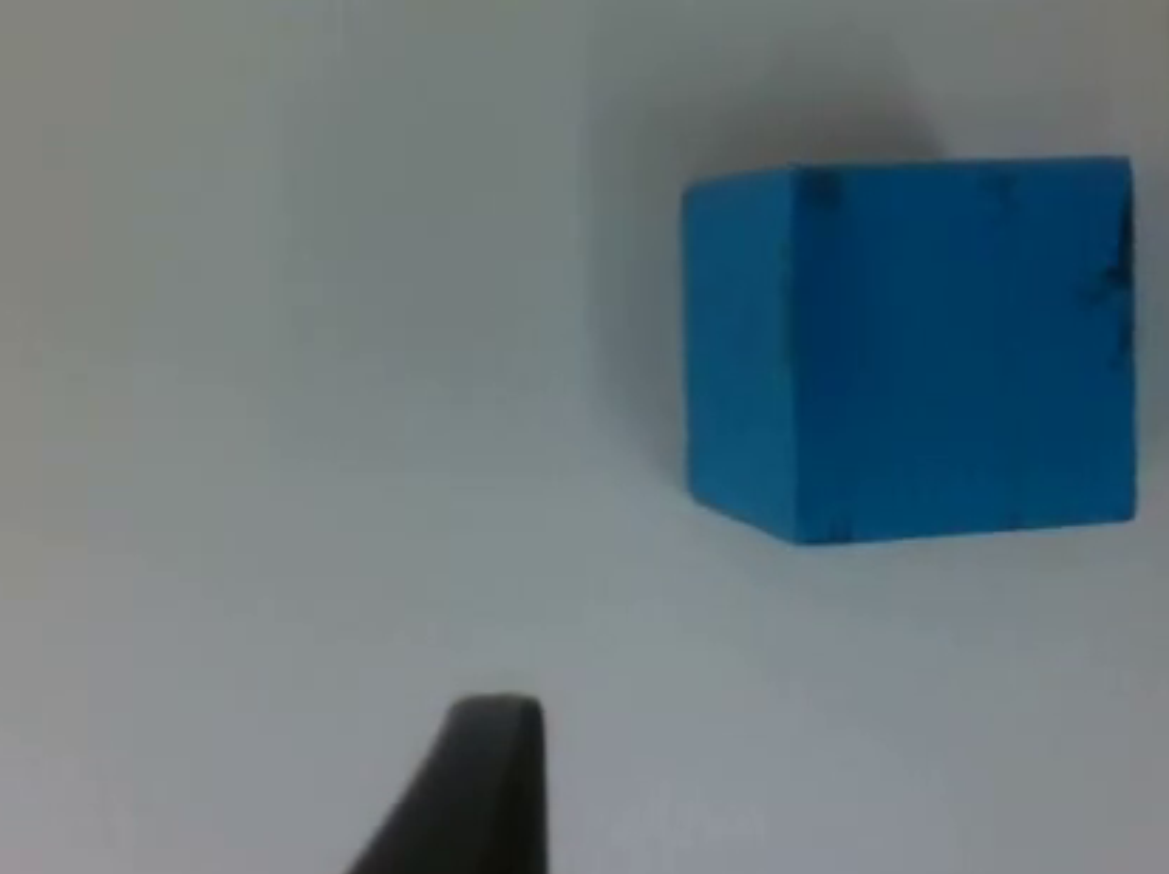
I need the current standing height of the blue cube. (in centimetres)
4.9 cm
